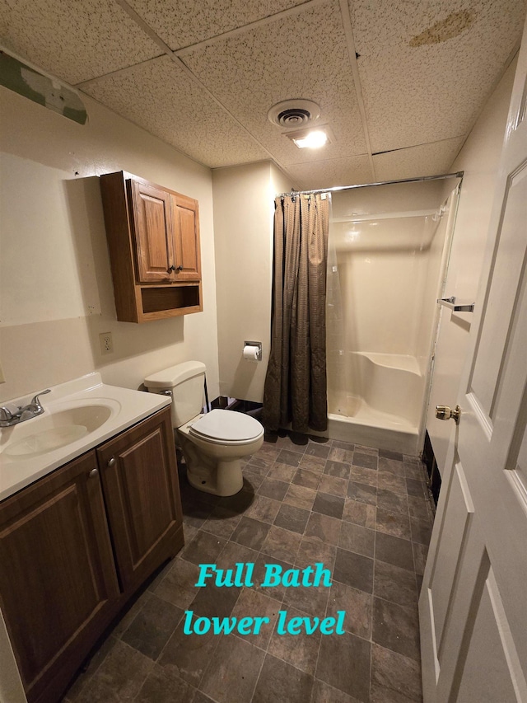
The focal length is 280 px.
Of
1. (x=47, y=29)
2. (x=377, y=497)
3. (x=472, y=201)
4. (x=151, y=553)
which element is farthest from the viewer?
(x=377, y=497)

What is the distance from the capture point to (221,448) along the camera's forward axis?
1677mm

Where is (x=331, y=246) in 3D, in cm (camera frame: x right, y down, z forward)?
(54, -84, 228)

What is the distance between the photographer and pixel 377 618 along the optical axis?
1.20 meters

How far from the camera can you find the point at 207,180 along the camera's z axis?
2.22 metres

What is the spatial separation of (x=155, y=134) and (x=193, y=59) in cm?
72

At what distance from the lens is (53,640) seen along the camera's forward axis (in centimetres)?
91

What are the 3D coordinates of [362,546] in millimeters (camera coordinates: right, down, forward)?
(529, 1040, 1517)

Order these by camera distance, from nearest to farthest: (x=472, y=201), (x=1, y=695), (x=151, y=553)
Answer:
(x=1, y=695) < (x=151, y=553) < (x=472, y=201)

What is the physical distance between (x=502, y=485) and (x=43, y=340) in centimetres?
163

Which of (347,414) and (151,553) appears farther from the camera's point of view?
(347,414)

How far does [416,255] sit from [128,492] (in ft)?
9.57

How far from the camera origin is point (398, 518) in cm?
169

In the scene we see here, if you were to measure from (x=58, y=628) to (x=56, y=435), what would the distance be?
2.12 ft

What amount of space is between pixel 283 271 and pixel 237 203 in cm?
63

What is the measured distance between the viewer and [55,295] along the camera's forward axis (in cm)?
129

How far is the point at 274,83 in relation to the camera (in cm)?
124

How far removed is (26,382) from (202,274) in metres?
1.30

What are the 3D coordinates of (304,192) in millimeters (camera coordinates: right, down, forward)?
(308, -1202, 2154)

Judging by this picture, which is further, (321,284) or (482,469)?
(321,284)

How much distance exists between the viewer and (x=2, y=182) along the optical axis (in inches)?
42.9

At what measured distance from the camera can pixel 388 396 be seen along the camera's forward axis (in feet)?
8.63
